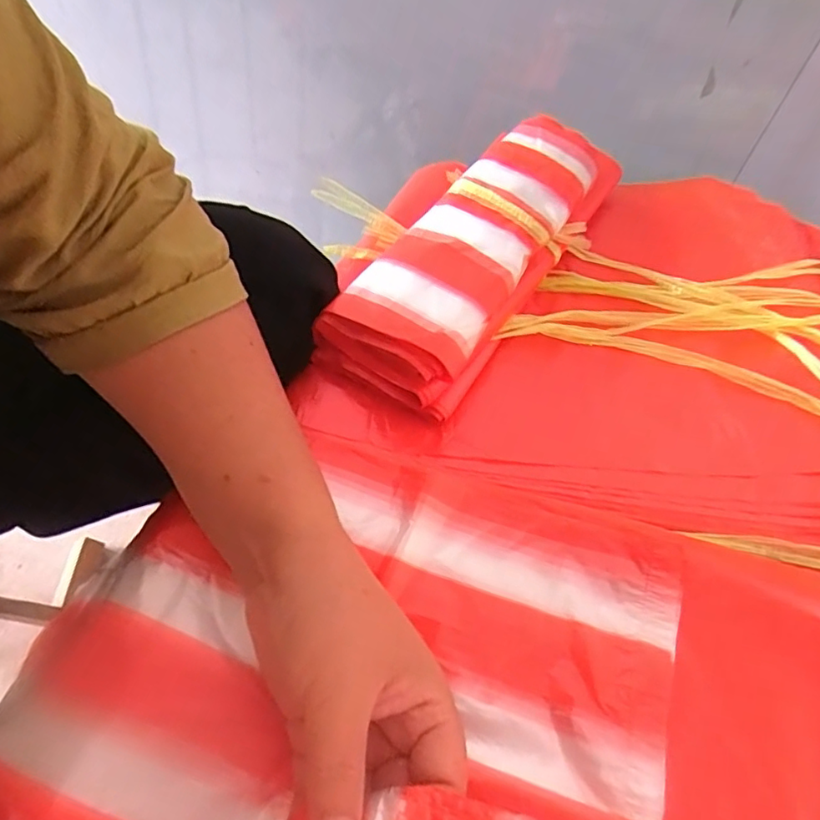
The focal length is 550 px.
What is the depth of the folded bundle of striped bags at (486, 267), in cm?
45.8
